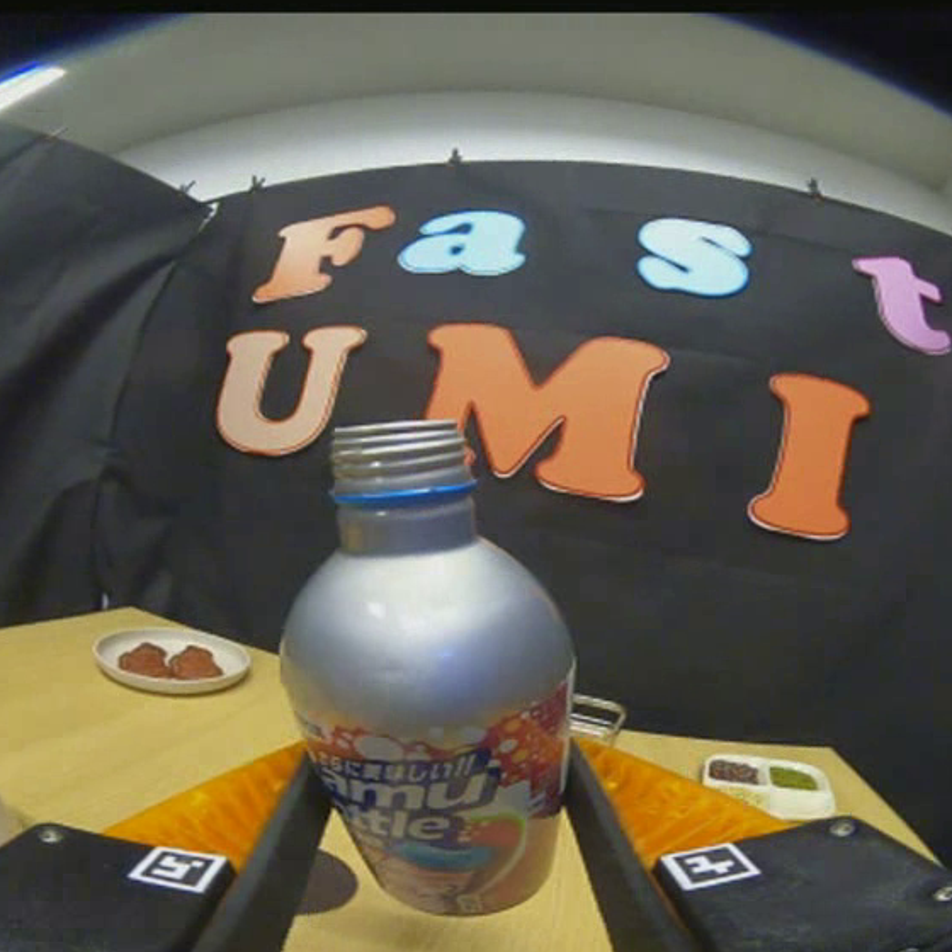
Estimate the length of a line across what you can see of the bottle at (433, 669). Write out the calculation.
Actual size ≈ 6.4 cm
Opposite edges: (281, 669), (575, 669)
Size in pixels = 575 − 281 = 294 px
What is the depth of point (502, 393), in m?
0.797
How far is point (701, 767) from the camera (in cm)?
55.6
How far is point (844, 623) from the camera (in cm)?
63.9
